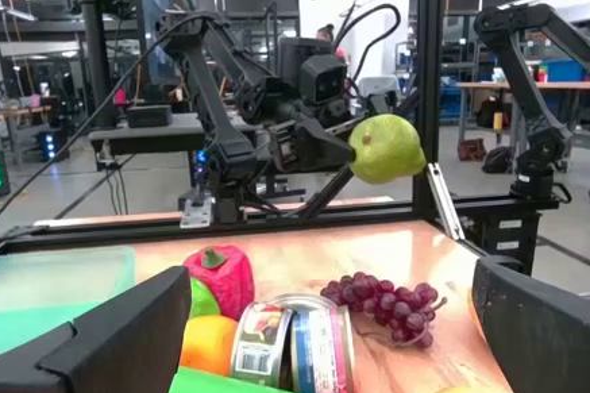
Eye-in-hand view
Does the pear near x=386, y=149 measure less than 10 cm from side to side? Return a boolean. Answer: true
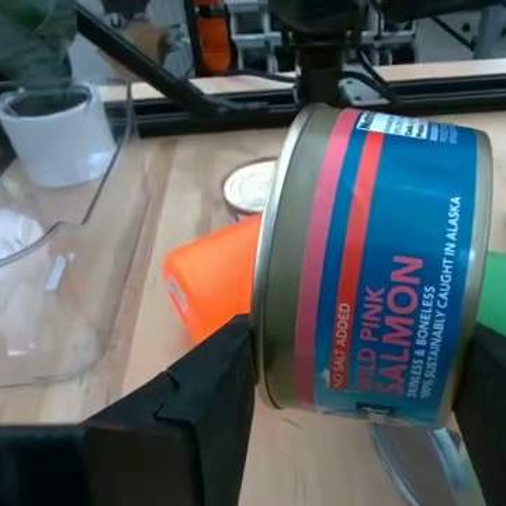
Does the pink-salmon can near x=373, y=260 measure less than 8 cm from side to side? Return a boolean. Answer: true
